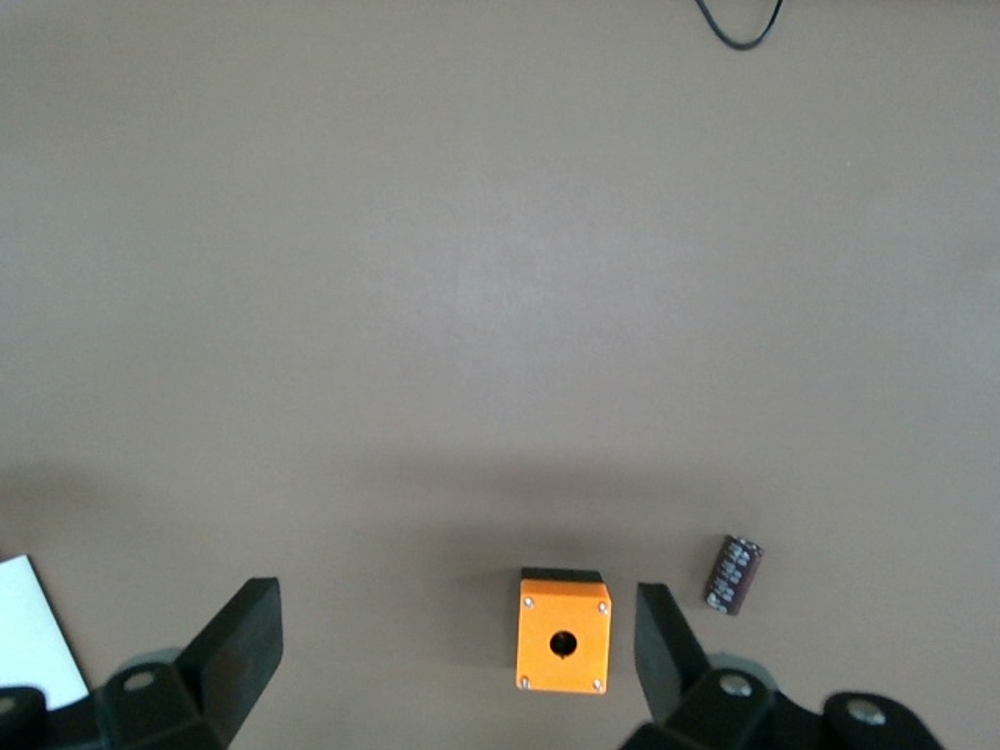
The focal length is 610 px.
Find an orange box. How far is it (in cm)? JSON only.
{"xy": [564, 625], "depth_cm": 49.1}
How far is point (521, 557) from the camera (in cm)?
54.3
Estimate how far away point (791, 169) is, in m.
0.52
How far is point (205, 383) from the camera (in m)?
0.54
